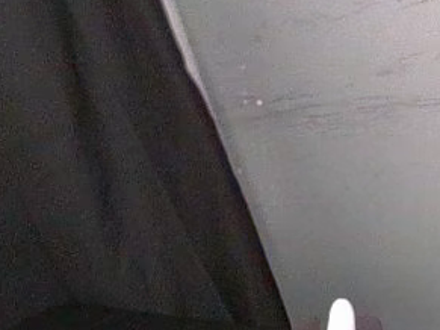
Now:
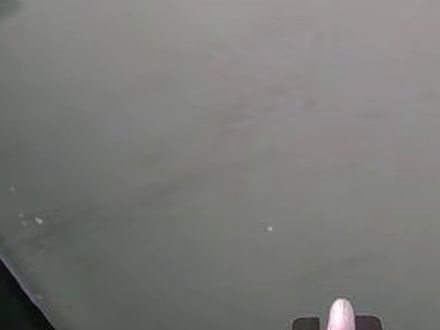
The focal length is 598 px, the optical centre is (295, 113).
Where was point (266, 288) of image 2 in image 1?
out of view
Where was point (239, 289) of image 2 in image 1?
[431, 220]
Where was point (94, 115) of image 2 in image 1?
[340, 16]
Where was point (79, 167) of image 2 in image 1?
[311, 62]
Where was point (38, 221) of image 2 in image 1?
[258, 103]
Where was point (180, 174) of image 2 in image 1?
[408, 94]
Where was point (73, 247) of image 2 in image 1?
[283, 135]
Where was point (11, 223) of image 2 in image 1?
[233, 98]
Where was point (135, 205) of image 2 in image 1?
[353, 111]
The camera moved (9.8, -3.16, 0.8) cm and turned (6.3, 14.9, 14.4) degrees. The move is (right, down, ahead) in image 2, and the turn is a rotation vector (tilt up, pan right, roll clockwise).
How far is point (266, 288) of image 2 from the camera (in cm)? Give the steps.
Same point in image 1: out of view, so can't triangulate
Depth ≈ 85.6 cm
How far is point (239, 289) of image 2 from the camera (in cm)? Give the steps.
Same point in image 1: (431, 220)
Lens distortion: small
With the camera's turn undone = (431, 220) rotated by (-6.3, -14.9, -14.4) degrees = (306, 267)
Parallax in x = 306 - 239 = 67 px
Pixels from centre = 306 - 295 = 11 px
Depth = (focal length * move right - pixels from centre * move ahead) / parallax = (598 * 9.8 - 11 * 0.8) / 67 = (5860.4 - 8.8) / 67 = 5851.6 / 67 = 87.3 cm
